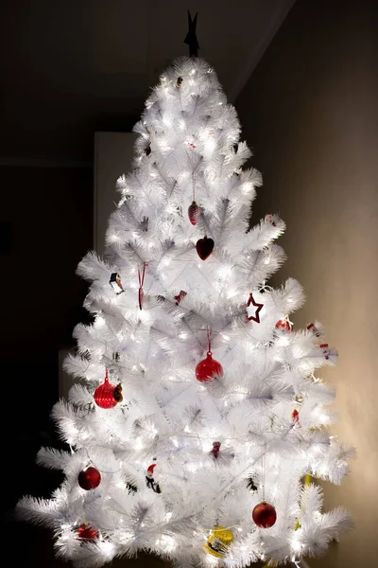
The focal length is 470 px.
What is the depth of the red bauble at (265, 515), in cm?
128.5
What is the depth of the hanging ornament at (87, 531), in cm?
149.3
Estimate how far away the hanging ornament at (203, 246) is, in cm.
139.1
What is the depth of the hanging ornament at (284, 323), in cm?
153.5
